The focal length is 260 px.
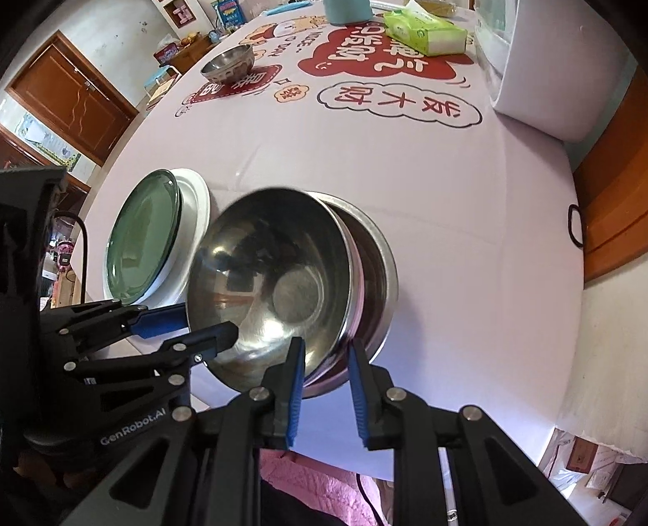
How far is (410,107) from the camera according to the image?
10.57 inches

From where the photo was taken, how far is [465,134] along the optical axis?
240 millimetres

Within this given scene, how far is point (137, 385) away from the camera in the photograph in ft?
0.247

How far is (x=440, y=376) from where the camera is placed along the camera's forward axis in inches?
6.89

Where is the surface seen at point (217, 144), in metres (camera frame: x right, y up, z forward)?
(-0.156, 0.177, 0.324)

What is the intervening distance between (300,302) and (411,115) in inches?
10.32

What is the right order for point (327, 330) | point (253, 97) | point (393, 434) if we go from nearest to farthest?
point (393, 434)
point (327, 330)
point (253, 97)

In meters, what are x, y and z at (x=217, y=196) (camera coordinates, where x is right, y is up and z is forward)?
(-0.129, 0.082, 0.286)

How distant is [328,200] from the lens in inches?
6.84

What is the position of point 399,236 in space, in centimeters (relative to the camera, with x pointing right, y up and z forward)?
(6.7, 2.4, 22.0)

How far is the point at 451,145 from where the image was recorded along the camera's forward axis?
0.238 meters

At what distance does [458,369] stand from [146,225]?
371 mm

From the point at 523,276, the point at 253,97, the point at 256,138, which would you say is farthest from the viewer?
the point at 253,97

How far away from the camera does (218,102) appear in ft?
1.227

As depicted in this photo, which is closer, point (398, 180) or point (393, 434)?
point (393, 434)

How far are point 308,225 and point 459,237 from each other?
0.470 feet

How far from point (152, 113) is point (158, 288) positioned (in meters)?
0.551

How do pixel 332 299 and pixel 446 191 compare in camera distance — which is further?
pixel 446 191

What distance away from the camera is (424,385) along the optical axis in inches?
6.93

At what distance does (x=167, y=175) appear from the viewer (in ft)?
0.845

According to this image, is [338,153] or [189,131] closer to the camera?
[338,153]

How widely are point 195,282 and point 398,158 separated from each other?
8.86 inches

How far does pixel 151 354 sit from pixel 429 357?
192mm
